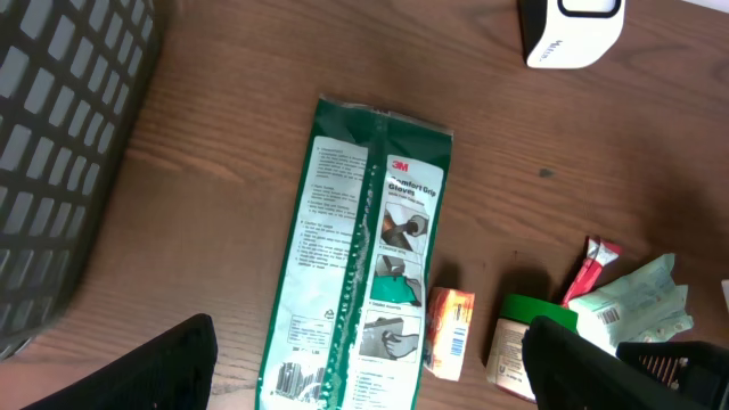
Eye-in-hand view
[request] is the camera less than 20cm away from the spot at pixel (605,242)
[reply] no
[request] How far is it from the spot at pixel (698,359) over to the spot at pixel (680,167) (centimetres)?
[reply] about 26.1cm
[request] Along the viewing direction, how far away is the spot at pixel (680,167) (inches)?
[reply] about 17.3in
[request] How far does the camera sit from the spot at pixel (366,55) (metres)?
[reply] about 0.407m
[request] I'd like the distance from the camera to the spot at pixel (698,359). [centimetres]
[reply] about 27.6cm
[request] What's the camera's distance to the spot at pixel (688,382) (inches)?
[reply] about 10.9in
